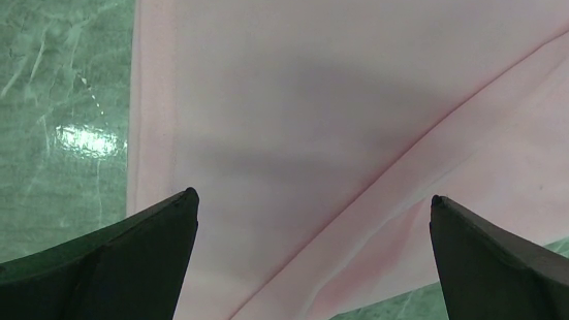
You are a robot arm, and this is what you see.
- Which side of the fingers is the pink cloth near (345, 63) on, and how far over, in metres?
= 0.014 right
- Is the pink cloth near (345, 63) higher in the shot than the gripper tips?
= yes
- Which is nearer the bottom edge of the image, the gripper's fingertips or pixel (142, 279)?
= pixel (142, 279)
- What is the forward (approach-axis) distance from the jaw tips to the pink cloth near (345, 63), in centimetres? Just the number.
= 10.2
